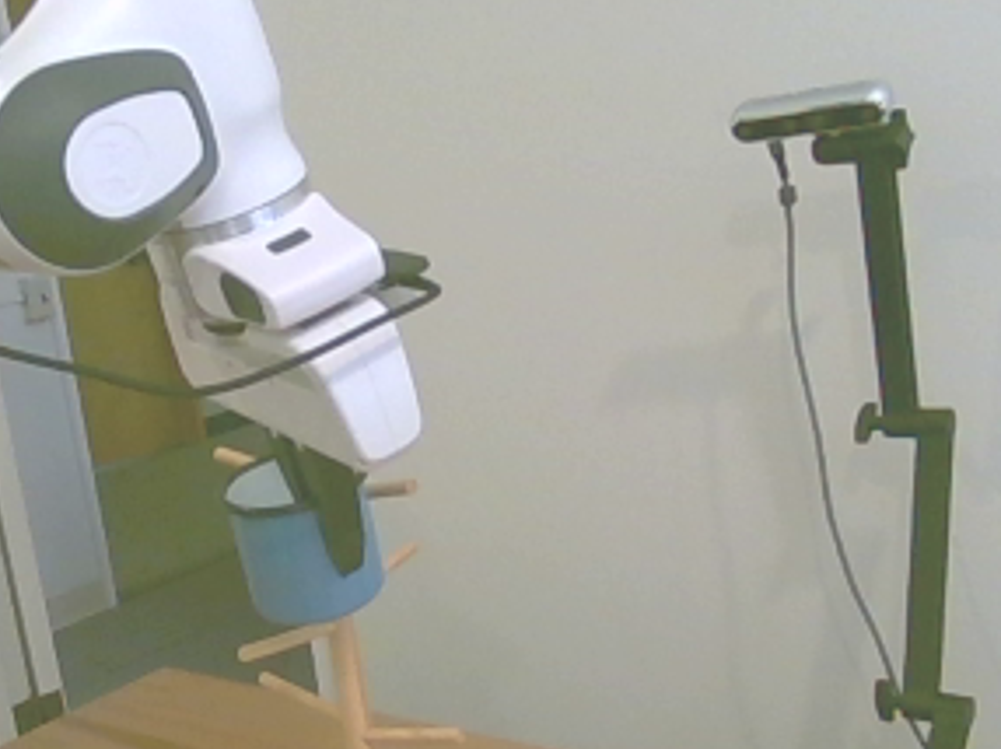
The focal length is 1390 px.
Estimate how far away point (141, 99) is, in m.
0.57
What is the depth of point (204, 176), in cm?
60.6
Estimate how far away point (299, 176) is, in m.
0.66
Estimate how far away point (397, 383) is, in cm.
64.7
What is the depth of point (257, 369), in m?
0.71
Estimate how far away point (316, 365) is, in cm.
63.0
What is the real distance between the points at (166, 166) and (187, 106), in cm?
2.8
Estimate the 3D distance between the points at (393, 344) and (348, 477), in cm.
12.2
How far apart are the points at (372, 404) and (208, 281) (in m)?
0.10
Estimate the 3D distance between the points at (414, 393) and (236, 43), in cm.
17.6
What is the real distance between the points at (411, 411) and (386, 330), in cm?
4.0
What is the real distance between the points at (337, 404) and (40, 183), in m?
0.17
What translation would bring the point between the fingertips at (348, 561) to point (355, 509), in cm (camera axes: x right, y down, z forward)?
0.4, -3.0, -2.4
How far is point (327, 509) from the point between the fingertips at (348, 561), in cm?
4.8
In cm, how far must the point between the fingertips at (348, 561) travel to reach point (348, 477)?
6.0
